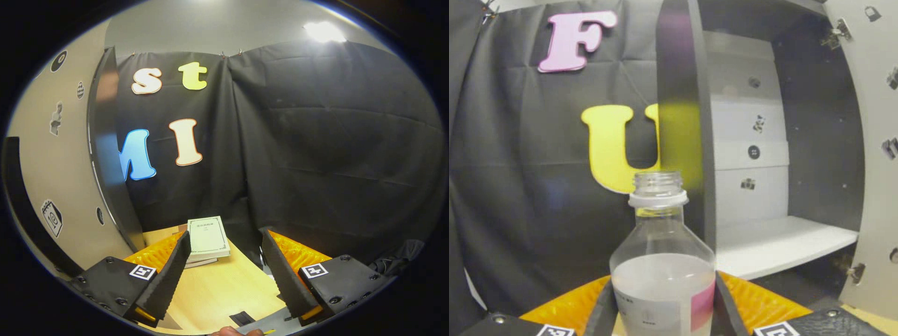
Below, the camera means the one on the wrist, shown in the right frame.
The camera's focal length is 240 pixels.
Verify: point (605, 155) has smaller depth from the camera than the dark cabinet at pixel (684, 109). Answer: no
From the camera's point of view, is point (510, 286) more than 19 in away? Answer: yes
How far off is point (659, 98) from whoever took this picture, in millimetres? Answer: 703 mm
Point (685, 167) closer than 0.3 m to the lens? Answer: no
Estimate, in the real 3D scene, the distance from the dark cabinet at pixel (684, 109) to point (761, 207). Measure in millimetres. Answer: 513 mm
